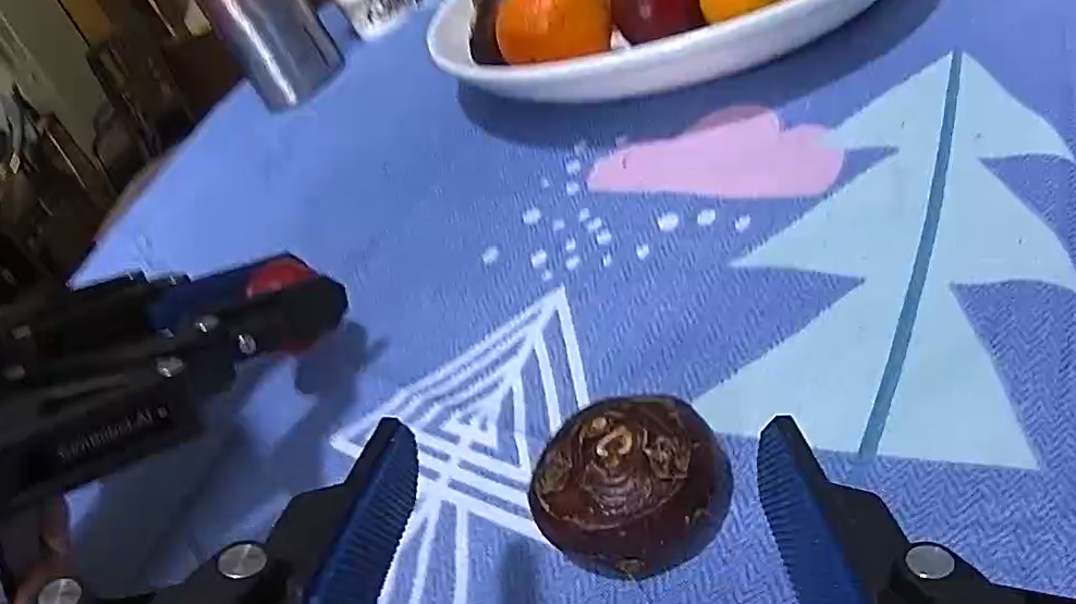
For the dark brown round fruit at x=631, y=487 versus the white plate at x=722, y=49, the deeper object is the white plate.
The direct distance between the white plate at x=722, y=49 and the dark brown round fruit at x=631, y=487 works out to six inches.
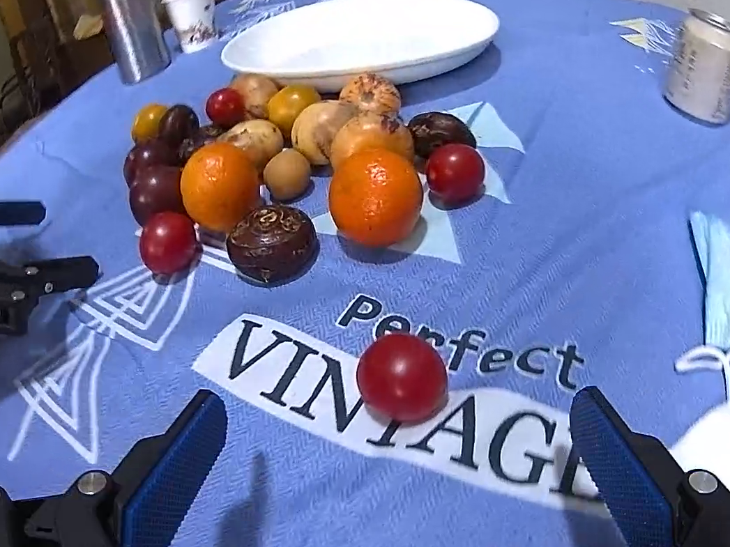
For the drink can at x=709, y=58 versus the red tomato at x=403, y=376, the deeper object is the drink can.
The direct distance between the red tomato at x=403, y=376 and the drink can at x=709, y=58 works out to thirteen inches.
